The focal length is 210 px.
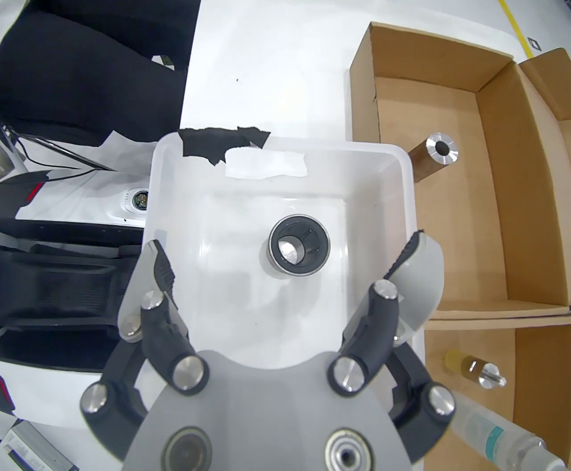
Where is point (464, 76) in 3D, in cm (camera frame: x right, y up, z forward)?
(26.0, 21.1, 27.6)

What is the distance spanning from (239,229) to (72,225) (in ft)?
1.49

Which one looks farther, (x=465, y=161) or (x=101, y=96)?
(x=101, y=96)

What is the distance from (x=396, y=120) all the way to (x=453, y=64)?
4.22 inches

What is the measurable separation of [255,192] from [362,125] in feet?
0.48

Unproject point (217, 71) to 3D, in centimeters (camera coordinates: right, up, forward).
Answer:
(-8.5, 21.0, 28.3)

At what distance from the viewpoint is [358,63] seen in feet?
0.86

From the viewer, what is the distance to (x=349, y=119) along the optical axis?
28.2cm

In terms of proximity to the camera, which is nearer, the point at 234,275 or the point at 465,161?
the point at 234,275

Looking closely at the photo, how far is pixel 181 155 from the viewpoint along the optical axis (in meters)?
0.17

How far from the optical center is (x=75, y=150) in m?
0.50

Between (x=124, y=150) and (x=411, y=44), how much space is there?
1.828 feet

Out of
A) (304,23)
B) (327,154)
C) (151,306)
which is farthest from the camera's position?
(304,23)

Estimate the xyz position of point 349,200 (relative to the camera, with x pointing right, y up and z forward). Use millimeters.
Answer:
(81, 29, 252)

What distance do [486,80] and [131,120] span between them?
58.7 cm

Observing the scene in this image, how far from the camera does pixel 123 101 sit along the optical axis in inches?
14.34

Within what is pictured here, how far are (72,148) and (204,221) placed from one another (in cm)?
54.0

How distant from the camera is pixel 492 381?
17.6cm

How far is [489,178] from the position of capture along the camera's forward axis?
0.27 meters

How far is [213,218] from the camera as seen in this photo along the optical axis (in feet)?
0.80

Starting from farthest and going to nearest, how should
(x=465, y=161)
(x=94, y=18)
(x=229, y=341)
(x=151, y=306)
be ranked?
(x=94, y=18)
(x=465, y=161)
(x=229, y=341)
(x=151, y=306)

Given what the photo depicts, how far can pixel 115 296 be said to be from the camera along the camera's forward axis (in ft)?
1.65

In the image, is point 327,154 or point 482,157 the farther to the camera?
point 482,157
